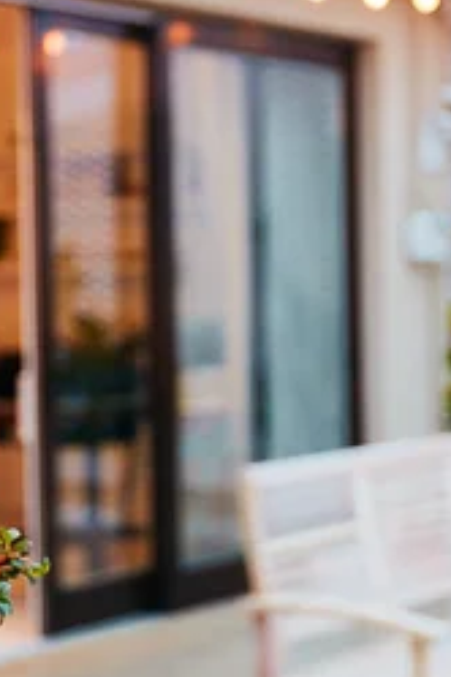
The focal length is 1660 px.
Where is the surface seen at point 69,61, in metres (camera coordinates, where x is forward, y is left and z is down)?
(6.56, 0.62, -1.10)

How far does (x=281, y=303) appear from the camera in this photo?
7656mm

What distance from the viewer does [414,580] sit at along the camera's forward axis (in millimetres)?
4615

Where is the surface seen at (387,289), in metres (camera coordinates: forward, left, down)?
(8.06, -0.78, -0.24)

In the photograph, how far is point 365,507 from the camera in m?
4.53

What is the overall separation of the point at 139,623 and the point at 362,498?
2485mm

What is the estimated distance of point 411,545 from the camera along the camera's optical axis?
4.69 meters

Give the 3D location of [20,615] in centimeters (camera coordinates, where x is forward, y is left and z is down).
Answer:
(689, 85, 114)

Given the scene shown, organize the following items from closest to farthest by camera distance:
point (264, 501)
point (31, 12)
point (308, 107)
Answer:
point (264, 501) → point (31, 12) → point (308, 107)

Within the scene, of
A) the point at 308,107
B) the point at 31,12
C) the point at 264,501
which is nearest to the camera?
the point at 264,501

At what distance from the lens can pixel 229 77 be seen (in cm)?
733

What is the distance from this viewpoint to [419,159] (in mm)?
8216

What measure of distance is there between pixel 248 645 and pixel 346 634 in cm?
39

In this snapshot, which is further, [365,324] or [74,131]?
[365,324]

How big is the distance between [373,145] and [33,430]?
250cm

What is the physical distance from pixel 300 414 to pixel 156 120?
5.50 feet

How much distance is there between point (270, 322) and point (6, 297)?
70.4 inches

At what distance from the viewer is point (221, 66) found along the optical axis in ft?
23.9

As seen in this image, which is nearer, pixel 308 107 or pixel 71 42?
pixel 71 42

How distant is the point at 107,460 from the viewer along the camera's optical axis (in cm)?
677

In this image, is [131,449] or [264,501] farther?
[131,449]

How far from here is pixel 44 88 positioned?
6.43 metres

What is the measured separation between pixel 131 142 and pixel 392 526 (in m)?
2.75
